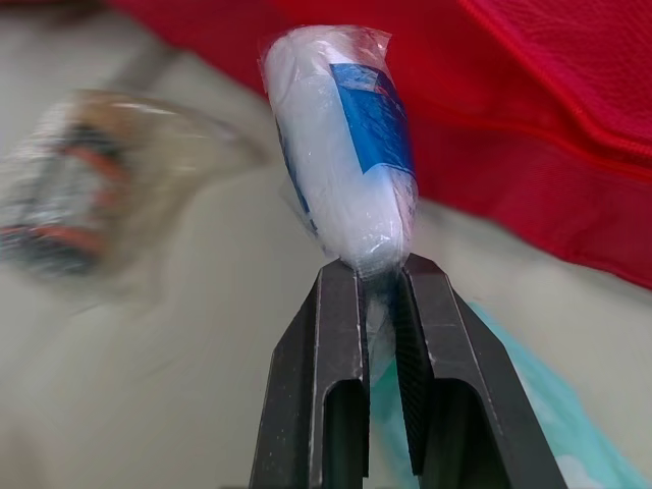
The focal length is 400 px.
1. Which is closer: the white-and-blue roll near (340, 144), the spot at pixel (194, 289)? Format: JSON
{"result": "white-and-blue roll near (340, 144)"}
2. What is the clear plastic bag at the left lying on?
It is lying on a pale, off-white surface.
3. The spot at pixel (163, 275) further away than the spot at pixel (320, 279)? Format: JSON
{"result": true}
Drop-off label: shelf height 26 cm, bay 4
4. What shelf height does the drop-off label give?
The label gives a shelf height of 26 cm.
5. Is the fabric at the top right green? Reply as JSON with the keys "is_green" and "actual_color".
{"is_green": false, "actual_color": "red"}
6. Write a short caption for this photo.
Gripper holding a plastic-wrapped item
7. distance from camera to the spot at pixel (564, 121)? Use metres. No need to be exact. Format: JSON
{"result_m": 0.13}
